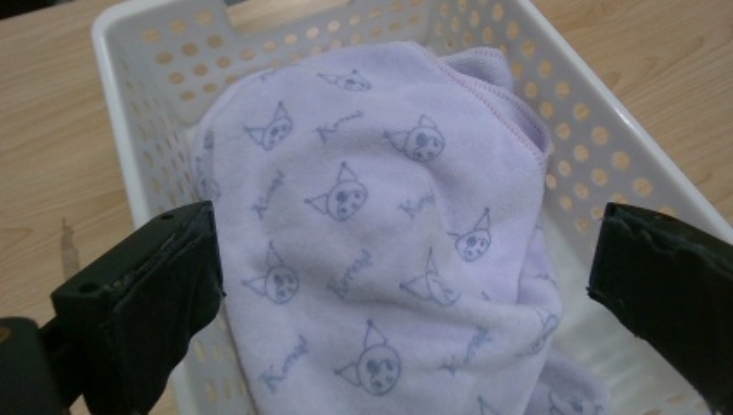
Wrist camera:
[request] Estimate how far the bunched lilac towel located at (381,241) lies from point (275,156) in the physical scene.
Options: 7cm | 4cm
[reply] 7cm
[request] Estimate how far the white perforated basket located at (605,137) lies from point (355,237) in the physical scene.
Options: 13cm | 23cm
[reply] 13cm
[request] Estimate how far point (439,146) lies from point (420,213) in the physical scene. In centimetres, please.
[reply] 4cm
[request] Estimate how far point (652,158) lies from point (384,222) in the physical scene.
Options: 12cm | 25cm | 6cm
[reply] 12cm
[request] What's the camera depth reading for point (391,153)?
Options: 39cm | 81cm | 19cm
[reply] 19cm
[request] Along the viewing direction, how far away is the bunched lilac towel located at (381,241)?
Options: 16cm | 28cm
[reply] 16cm
